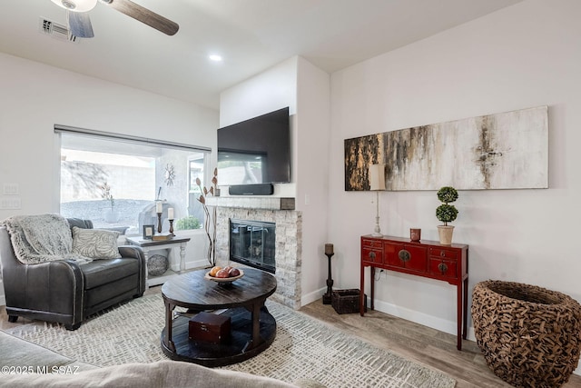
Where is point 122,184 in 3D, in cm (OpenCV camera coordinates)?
(-256, -14, 405)

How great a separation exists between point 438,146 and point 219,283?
2359mm

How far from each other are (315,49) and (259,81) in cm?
92

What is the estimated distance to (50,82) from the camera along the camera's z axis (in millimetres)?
3283

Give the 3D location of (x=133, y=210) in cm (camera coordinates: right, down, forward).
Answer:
(-244, 25, 415)

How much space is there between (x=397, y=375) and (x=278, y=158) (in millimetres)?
2274

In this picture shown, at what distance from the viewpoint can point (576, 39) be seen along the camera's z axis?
195 centimetres

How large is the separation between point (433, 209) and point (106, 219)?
428 centimetres

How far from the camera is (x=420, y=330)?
2.49 meters

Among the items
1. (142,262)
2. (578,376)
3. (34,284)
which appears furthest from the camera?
(142,262)

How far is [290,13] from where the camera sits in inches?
92.6

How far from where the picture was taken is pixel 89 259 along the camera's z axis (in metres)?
2.91

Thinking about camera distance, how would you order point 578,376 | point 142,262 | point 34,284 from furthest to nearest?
point 142,262, point 34,284, point 578,376

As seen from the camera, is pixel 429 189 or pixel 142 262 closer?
pixel 429 189

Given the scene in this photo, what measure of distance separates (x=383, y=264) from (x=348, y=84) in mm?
2158

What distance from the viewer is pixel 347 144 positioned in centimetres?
321

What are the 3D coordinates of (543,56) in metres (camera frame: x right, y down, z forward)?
(1.96, -1.06, 2.07)

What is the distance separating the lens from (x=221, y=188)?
411cm

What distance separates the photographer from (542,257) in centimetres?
205

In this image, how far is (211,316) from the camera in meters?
2.21

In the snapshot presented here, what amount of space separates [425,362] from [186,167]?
437 centimetres

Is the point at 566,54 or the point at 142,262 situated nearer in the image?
the point at 566,54

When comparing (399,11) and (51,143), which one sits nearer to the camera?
(399,11)
